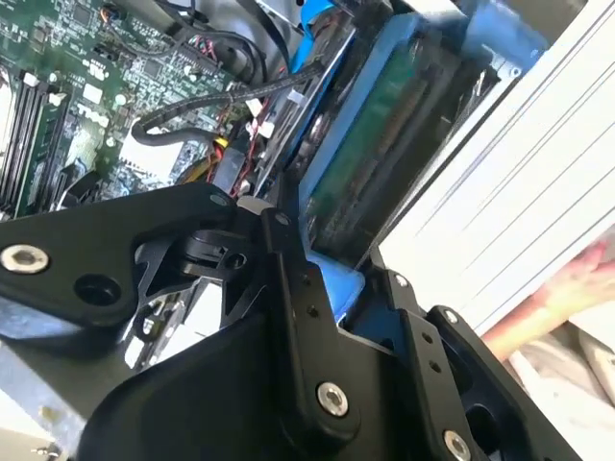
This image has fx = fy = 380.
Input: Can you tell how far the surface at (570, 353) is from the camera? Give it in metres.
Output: 0.626 m or so.
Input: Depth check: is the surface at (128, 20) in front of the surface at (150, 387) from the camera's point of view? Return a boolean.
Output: False
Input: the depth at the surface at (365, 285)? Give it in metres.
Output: Roughly 0.129 m.
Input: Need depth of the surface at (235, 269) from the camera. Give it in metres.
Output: 0.107 m from the camera.
